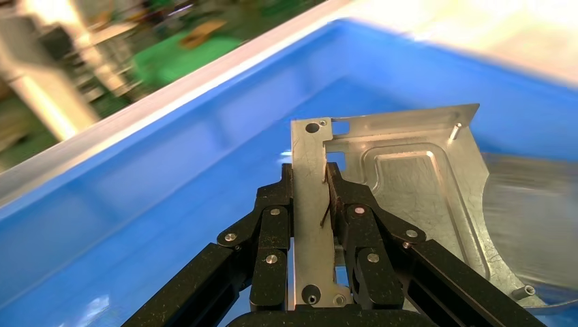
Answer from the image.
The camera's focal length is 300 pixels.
> Quick one: depth of the spot at pixel 317,259? Round it. Reply in plain English.
The spot at pixel 317,259 sits about 14 centimetres away.
